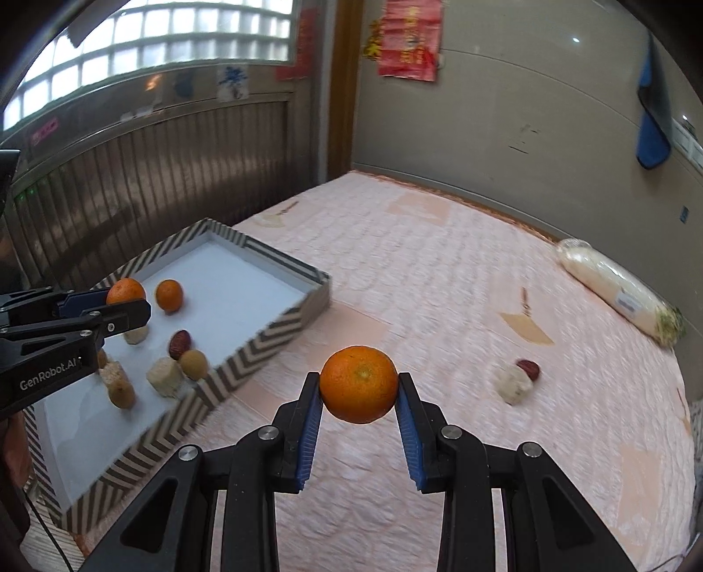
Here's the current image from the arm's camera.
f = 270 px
Q: Which is closest to the camera between the surface at <283, 291> and the surface at <228, 136>?
A: surface at <283, 291>
Q: What's the distance between the surface at <283, 291> and the surface at <273, 251> in inches? Number only.
A: 1.7
Q: From the surface at <344, 150>, how far is the surface at <211, 399> in inches? Number only.
A: 30.1
Q: Estimate the true distance between the surface at <228, 136> and the surface at <156, 151>. In inches, please. Number only.
A: 6.3
Q: Which is farther out, the surface at <222, 452> or the surface at <344, 150>?
A: surface at <344, 150>
Q: Give me the range from the camera to the surface at <211, 399>. In inches, please. Number only.
A: 6.6
Q: Does the surface at <273, 251> fall at a range of less than 20 inches from the camera?
A: yes
Q: Estimate the distance from the camera to the surface at <156, 151>. In inches, please. Number only.
A: 11.8
